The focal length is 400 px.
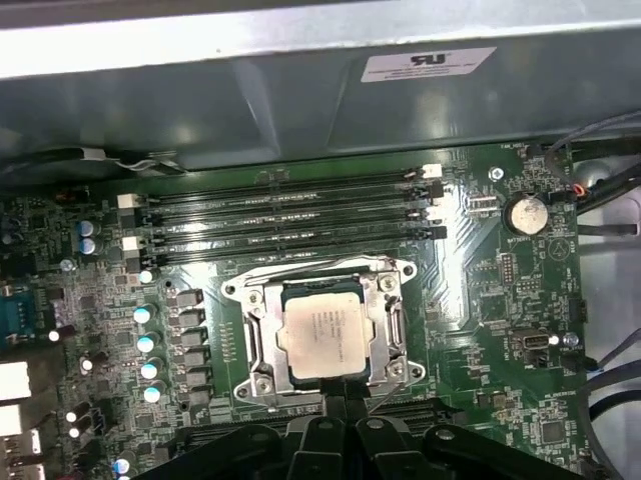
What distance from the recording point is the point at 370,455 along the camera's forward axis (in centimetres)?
9.7

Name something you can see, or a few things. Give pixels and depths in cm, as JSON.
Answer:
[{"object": "metal-framed socket", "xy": [323, 335], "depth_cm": 20.5}, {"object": "green motherboard", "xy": [480, 319], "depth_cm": 21.6}]

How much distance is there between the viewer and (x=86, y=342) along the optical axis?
0.208 meters

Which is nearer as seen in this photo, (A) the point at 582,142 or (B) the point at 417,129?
(B) the point at 417,129

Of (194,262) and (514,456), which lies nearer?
(514,456)

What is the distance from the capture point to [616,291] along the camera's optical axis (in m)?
0.233

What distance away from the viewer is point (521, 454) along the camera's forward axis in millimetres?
98

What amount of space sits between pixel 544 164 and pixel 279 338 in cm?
17.0

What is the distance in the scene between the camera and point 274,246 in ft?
0.683

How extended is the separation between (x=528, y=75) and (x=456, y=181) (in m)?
0.100

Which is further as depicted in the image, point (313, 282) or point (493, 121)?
point (313, 282)

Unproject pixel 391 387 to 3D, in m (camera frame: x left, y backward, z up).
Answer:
(-0.038, -0.213, -0.077)

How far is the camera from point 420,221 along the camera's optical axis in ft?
0.677

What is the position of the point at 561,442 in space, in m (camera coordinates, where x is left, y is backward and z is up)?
(-0.137, -0.222, -0.112)

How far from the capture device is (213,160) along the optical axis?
19.3 cm

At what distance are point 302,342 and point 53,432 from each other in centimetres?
13.9

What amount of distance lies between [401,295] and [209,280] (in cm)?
10.1

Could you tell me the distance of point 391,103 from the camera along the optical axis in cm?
12.9
